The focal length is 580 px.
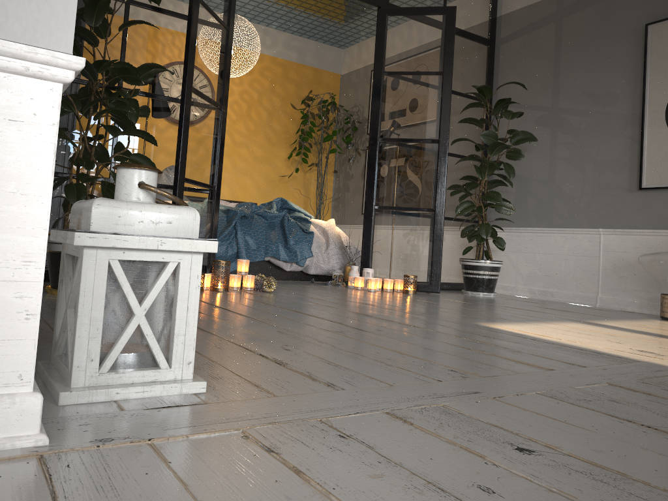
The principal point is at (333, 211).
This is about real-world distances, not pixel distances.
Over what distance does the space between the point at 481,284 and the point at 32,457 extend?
4.21 meters

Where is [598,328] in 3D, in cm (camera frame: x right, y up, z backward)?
(135, -60, -295)

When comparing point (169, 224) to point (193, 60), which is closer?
point (169, 224)

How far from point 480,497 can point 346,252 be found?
423 cm

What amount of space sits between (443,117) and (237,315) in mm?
2738

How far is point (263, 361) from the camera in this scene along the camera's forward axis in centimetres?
158

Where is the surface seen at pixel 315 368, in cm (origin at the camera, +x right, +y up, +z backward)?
(-5, -42, -153)

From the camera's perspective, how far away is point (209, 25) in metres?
3.68

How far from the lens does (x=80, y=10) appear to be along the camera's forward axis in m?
3.15

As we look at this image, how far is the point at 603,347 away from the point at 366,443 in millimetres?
1662

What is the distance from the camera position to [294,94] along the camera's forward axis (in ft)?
24.2

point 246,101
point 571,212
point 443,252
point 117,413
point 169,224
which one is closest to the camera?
point 117,413

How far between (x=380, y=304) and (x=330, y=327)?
114cm

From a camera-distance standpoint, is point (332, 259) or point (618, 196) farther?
point (332, 259)

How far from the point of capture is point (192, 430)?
38.4 inches

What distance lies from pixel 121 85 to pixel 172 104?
1.10ft

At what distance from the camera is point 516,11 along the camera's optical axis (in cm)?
536

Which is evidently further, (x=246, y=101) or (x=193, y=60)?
(x=246, y=101)

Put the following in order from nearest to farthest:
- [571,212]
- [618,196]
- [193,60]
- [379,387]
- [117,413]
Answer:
[117,413] < [379,387] < [193,60] < [618,196] < [571,212]

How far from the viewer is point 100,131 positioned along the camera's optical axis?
3.58 metres

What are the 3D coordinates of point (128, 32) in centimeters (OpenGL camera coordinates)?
(-131, 113, -367)

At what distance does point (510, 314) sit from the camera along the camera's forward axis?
3380 millimetres

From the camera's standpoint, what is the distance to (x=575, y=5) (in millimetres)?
4832
